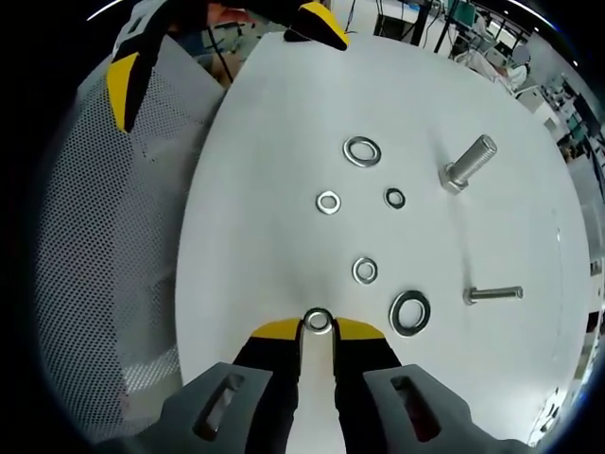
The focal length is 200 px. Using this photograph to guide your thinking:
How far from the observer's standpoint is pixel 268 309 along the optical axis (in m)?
0.131

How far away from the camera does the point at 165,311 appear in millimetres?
153

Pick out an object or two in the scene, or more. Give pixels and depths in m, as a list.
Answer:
- small washer (319, 323): 0.126 m

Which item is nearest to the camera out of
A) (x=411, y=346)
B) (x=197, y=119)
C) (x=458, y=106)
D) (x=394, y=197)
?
(x=411, y=346)

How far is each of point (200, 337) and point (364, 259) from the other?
14.0cm

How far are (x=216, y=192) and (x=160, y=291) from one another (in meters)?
0.114

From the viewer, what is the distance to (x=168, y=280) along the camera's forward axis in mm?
161

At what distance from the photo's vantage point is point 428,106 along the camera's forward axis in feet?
0.634

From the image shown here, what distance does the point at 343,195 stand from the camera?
0.154 m

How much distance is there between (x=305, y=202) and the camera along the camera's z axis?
0.502ft

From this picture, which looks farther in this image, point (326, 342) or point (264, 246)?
point (264, 246)

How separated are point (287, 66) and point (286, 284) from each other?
0.288 meters

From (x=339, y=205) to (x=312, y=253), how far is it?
0.043 meters

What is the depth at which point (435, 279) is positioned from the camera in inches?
5.28

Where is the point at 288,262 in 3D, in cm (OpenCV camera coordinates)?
(-1.5, 2.2, 14.0)

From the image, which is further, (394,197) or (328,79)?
(328,79)

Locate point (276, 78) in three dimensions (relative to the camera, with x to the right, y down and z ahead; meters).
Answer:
(-0.045, -0.204, 0.207)

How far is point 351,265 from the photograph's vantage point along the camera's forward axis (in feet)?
0.456
